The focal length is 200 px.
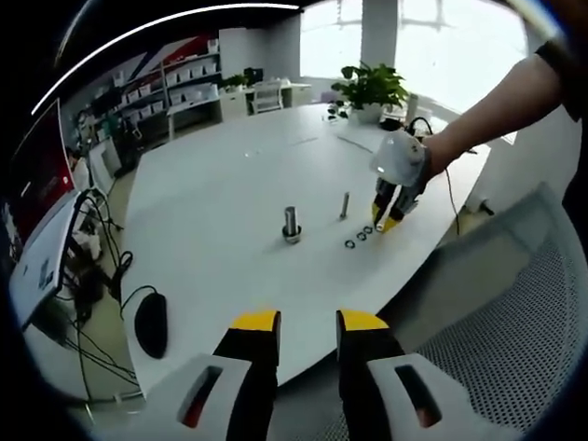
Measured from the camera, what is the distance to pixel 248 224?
40.2 centimetres

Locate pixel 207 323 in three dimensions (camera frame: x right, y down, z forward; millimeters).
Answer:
(-134, 155, 251)

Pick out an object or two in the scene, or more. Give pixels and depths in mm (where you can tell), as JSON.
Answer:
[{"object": "grey mesh chair", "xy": [503, 314]}, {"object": "monitor", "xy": [37, 268]}, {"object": "washers", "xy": [359, 237], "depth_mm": 364}, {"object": "black mouse", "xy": [151, 323], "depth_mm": 217}, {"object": "potted plant", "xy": [371, 88], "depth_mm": 793}, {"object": "stud", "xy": [292, 224], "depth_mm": 337}]

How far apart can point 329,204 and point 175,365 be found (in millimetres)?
433

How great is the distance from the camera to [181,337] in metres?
0.23

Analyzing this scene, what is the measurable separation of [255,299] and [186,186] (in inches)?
16.64

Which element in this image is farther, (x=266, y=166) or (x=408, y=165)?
(x=266, y=166)

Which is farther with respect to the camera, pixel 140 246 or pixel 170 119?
pixel 170 119

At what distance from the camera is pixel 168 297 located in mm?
278

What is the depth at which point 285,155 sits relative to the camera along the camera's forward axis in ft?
2.07

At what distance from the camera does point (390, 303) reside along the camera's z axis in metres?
0.27

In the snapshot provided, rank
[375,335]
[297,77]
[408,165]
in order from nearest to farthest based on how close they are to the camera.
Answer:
[375,335], [408,165], [297,77]

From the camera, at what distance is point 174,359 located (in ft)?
0.66

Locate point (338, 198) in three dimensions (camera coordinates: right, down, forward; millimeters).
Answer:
(104, -53, 452)

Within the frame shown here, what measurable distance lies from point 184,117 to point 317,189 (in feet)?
17.29

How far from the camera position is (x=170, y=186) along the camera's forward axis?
0.54m

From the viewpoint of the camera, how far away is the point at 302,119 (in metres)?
0.96

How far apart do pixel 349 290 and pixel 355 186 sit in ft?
0.95
